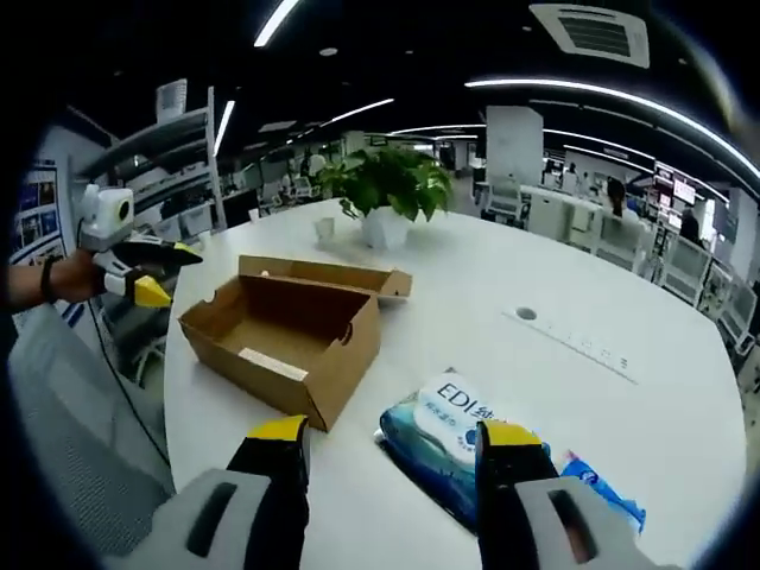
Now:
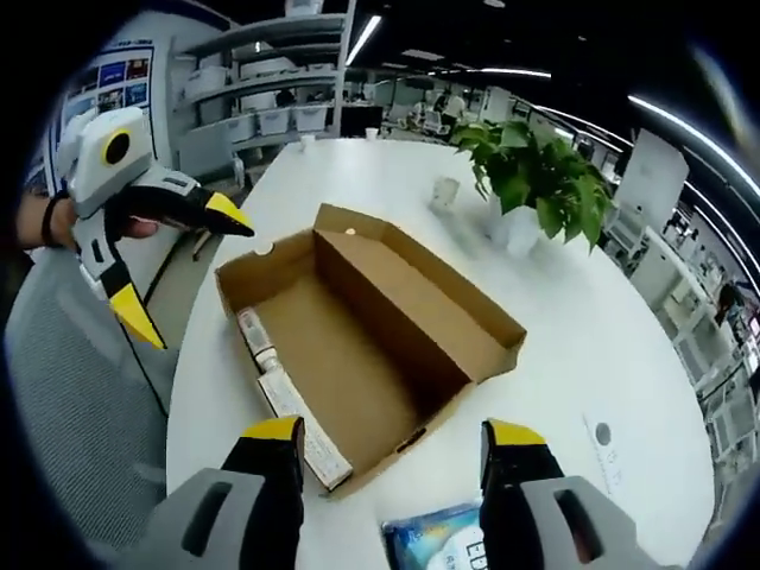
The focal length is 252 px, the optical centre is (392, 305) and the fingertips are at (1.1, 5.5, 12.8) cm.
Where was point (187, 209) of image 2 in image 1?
[161, 252]
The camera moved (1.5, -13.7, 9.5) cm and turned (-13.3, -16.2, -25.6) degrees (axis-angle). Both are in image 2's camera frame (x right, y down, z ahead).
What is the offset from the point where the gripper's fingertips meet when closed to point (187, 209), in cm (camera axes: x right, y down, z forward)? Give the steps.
Match in image 1: (161, 252)
Lens distortion: too large to triangulate
Depth by eye ≈ 13.9 cm
Right of the camera ≈ -16.4 cm
Down from the camera ≈ -7.7 cm
From the fingertips = (right, down, depth) - fingertips = (-16.4, -7.7, 13.9) - (1.1, 5.5, 12.8) = (-17.5, -13.2, 1.1) cm
Between the fingers? no
